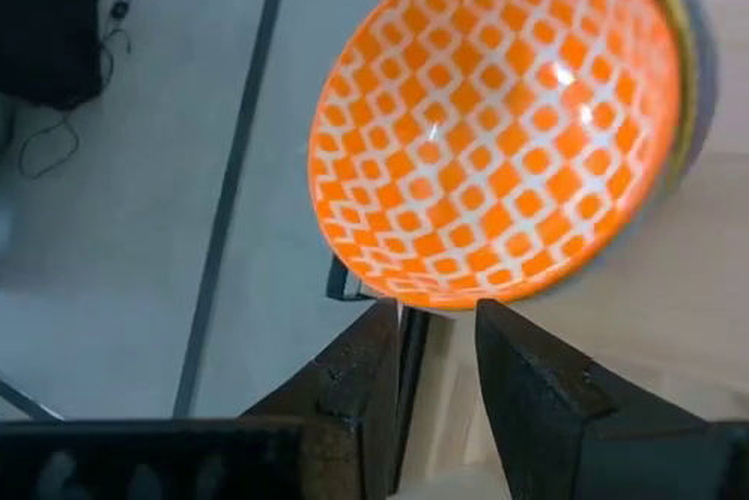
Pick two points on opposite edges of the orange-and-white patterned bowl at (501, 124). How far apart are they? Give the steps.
True size ≈ 11.6 cm
Opposite edges: (310, 134), (673, 134)
Size in pixels = 673 - 310 = 363 px
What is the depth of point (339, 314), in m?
1.394
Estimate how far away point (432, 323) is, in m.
0.430
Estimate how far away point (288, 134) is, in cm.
156.3
